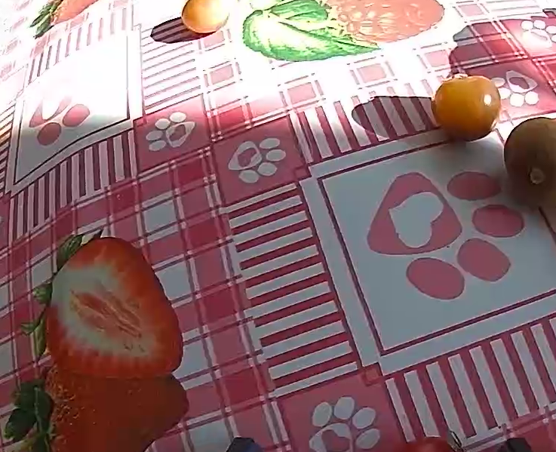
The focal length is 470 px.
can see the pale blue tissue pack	False.
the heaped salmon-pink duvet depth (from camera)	Not in view.
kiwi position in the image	<542, 161>
